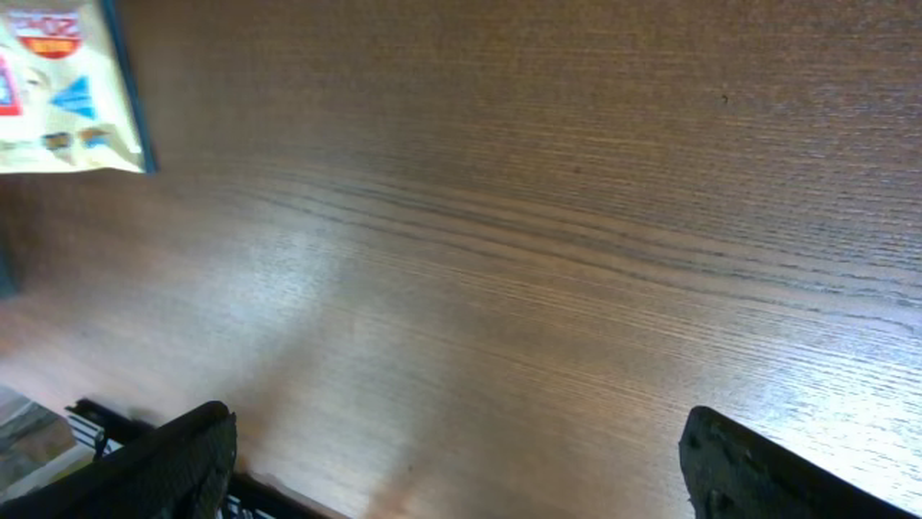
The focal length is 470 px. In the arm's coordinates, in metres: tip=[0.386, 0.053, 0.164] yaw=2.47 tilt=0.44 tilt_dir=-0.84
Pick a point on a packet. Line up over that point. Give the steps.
Packet: at (72, 131)
Where the gripper would land: (598, 219)
Offset right in the image ≈ -0.407 m
Offset up in the image ≈ 0.030 m
Image right, in the arm's axes = (cos(yaw), sin(yaw)) = (cos(2.47), sin(2.47)) = (-0.783, 0.622)
Image up, in the arm's axes = (-sin(yaw), cos(yaw)) = (-0.622, -0.783)
Move = offset right × image right + offset up × image up = -0.407 × (-0.783, 0.622) + 0.030 × (-0.622, -0.783) = (0.300, -0.277) m
New position = tip + move = (0.386, 0.053) + (0.300, -0.277) = (0.686, -0.224) m
Length of the move = √(0.300² + (-0.277)²) = 0.408 m
Lined up to begin with (within 0.02 m)? 0.408 ≥ 0.02, so no
